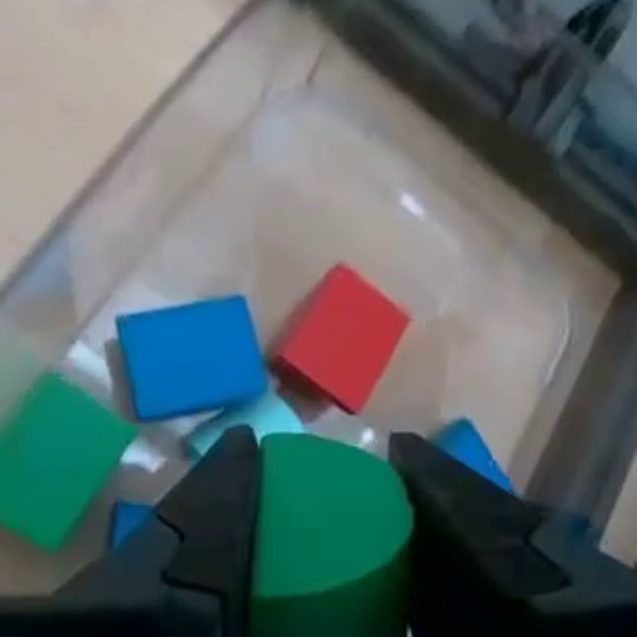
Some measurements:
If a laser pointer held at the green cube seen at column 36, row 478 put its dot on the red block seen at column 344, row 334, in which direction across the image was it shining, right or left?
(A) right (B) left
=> (A)
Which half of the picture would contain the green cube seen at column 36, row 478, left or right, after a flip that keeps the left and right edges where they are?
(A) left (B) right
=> (A)
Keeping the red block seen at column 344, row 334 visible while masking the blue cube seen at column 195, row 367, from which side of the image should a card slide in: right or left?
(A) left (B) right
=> (A)
